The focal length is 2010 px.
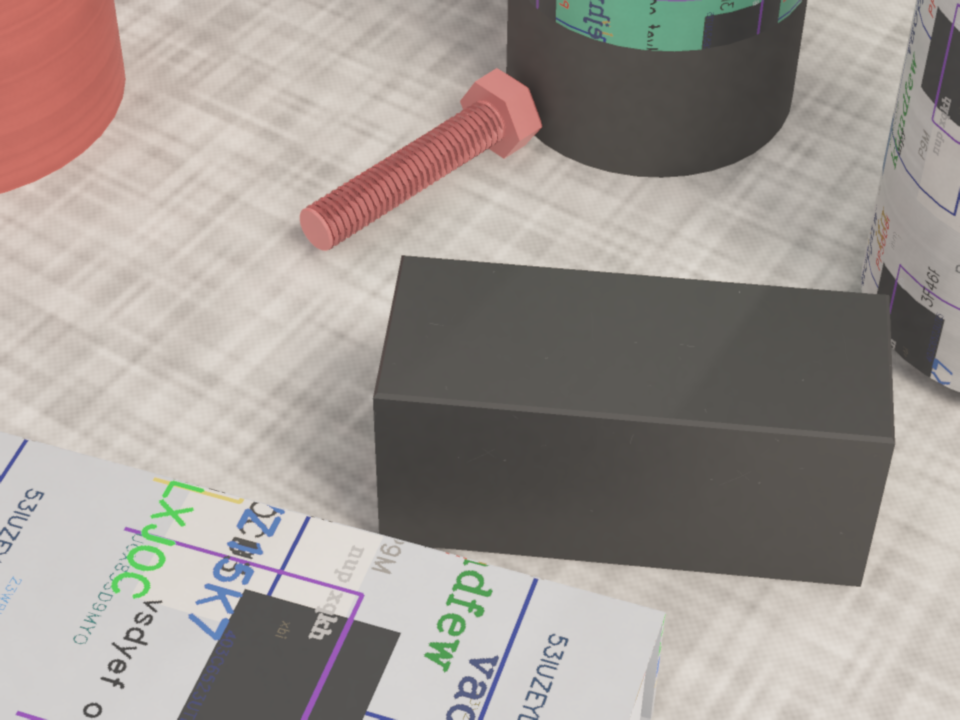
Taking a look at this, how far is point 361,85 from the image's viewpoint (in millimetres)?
531

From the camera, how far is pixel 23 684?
1.176 ft

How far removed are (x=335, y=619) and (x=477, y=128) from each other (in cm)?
16.9

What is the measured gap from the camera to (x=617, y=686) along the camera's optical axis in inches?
14.14

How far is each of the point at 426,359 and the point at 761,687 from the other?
94 mm

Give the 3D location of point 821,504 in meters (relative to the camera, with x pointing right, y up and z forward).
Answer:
(0.068, -0.029, 0.399)

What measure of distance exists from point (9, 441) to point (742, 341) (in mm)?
147

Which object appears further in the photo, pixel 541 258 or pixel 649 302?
pixel 541 258

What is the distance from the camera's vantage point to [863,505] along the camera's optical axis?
398 mm

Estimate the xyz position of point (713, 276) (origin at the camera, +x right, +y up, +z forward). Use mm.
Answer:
(56, 20, 482)

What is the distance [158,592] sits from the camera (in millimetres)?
373

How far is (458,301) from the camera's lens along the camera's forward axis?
0.409m

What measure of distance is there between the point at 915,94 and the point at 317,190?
157 mm

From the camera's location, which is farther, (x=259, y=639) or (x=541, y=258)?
(x=541, y=258)

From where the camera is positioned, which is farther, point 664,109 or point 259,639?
point 664,109

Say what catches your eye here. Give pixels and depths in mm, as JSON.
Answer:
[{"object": "box", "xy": [634, 419], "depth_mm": 388}]

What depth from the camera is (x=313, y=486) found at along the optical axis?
17.16 inches

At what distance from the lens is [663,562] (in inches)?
16.47
